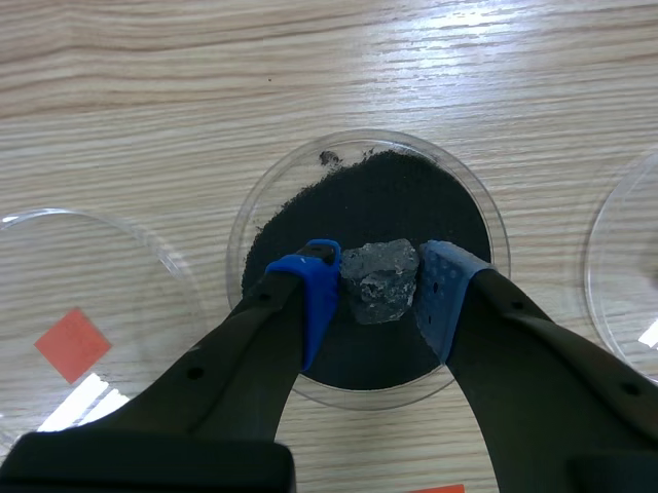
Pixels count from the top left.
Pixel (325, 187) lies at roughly 5 inches from the camera.
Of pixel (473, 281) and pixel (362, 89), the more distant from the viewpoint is pixel (362, 89).
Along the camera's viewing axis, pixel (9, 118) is 5 inches out.
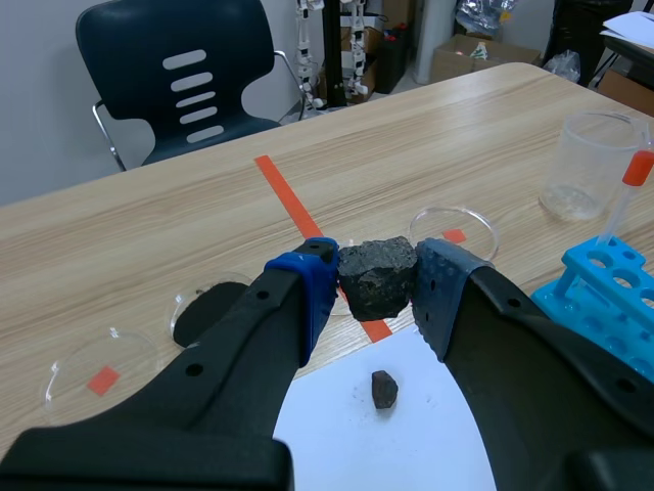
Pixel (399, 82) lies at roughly 97 inches from the camera.
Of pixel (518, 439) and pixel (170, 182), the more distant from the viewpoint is pixel (170, 182).
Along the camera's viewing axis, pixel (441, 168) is 20 inches out.
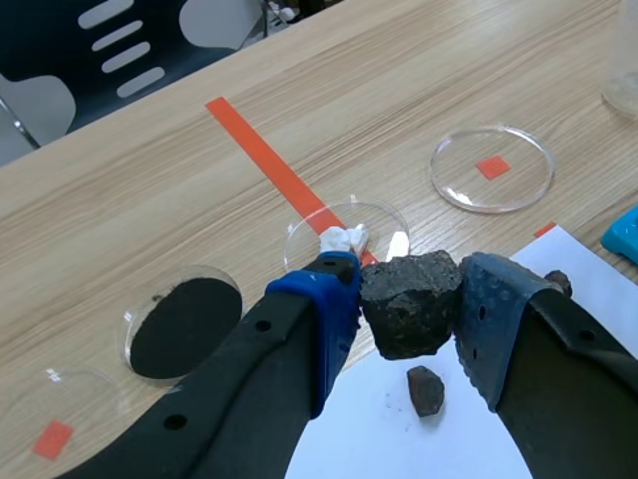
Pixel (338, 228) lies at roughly 14 inches from the camera.
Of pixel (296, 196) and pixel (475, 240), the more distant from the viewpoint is pixel (296, 196).
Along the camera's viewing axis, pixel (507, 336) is 4 inches out.
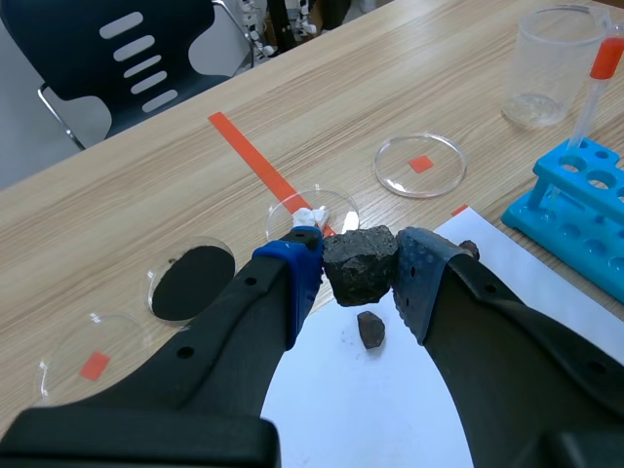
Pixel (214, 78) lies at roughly 45 inches from the camera.
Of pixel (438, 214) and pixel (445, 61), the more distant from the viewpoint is pixel (445, 61).
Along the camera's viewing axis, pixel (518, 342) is 3 inches out.
